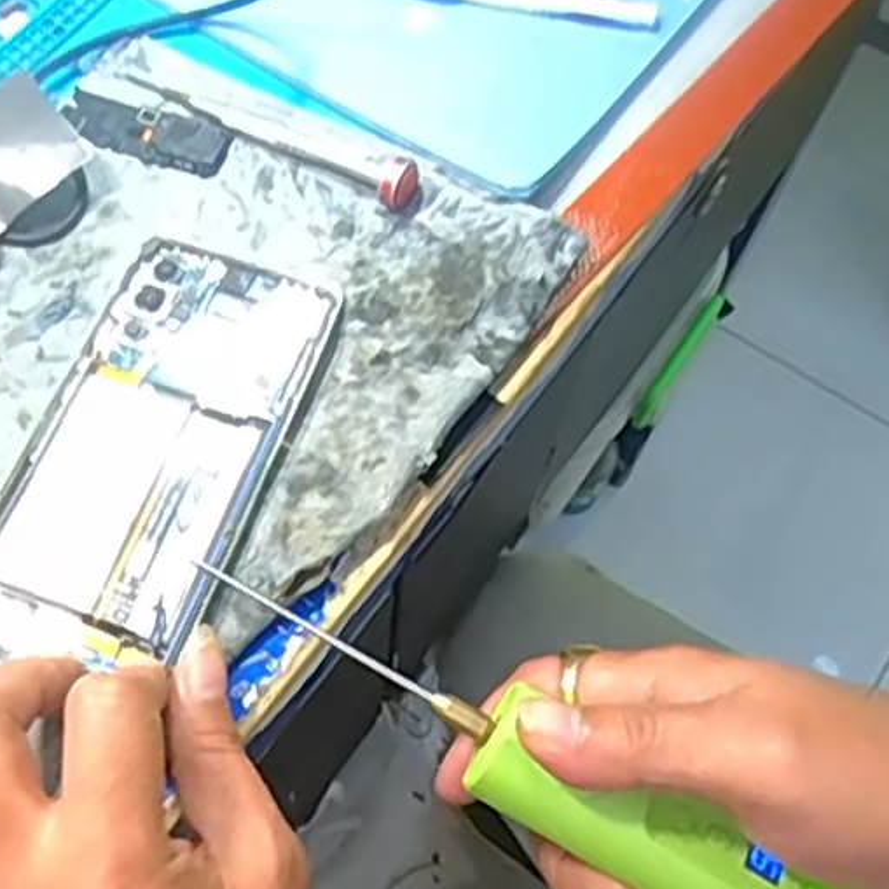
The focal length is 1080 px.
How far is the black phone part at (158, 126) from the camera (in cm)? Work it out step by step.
Edges: (63, 111), (227, 154)
Real size ≈ 6.3 cm
Size in the image = sqrt((227 - 63)^2 + (154 - 111)^2) = 170 px
Depth = focal length * real size / size in the image = 1080 * 6.3 / 170 = 40.0 cm
